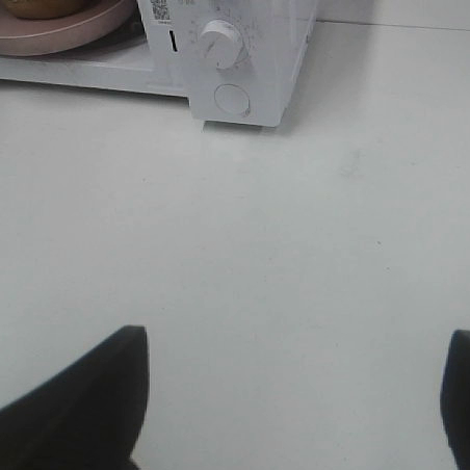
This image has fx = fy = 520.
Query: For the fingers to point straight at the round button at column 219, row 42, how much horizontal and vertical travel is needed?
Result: 6.0 centimetres left and 6.4 centimetres up.
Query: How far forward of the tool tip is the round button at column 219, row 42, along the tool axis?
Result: About 36.8 centimetres.
